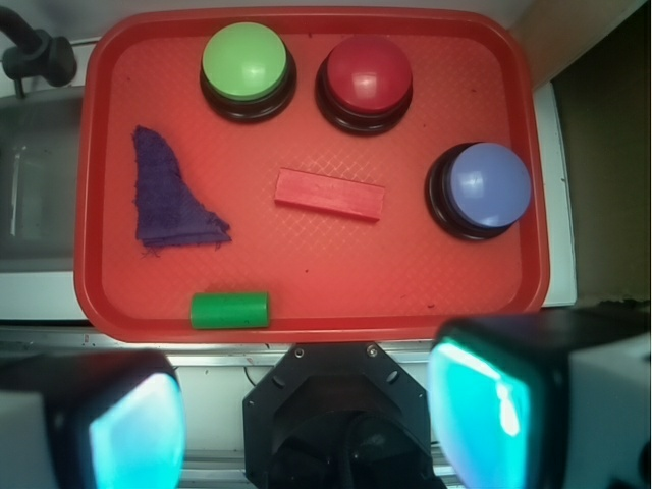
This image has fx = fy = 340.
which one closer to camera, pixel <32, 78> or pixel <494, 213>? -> pixel <494, 213>
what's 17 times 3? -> it's 51
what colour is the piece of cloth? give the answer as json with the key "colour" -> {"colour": "purple"}
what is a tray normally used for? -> it's normally used for carrying or holding food, drinks or other small items.
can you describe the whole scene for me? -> a tray sits across a counter next to a sink, holding three round push buttons with dark bases, a folded bit of fabric, a rectangular block and a cylinder. the view is from above, and parts of a gripper with glowing bluish pads show at the bottom.
